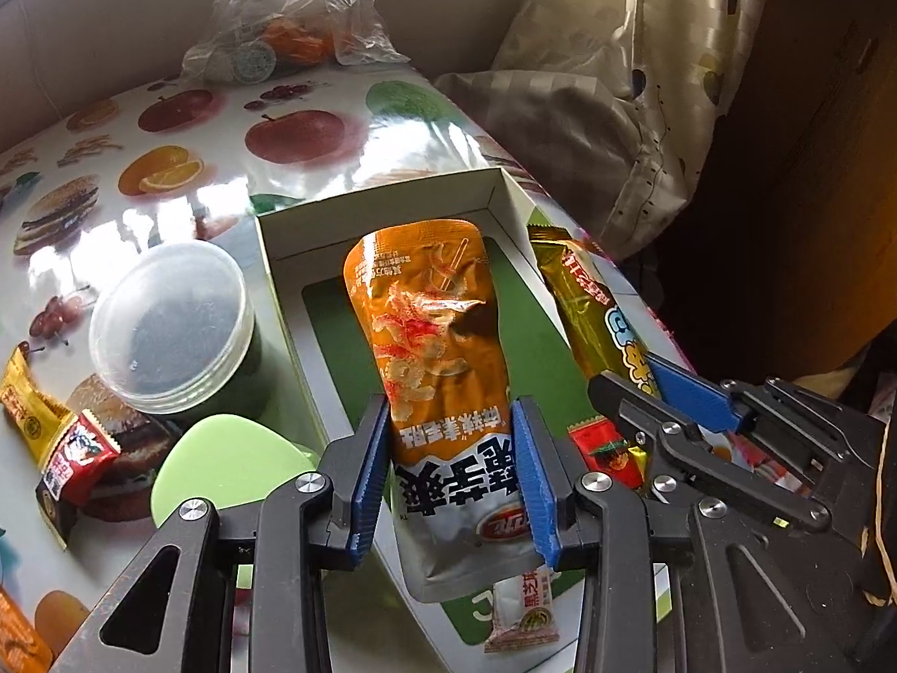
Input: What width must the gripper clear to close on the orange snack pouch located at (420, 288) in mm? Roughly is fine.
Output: approx. 34 millimetres
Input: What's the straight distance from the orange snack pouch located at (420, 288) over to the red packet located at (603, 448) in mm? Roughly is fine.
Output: approx. 118 millimetres
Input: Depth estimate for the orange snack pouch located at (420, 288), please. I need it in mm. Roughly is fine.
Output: approx. 123 millimetres
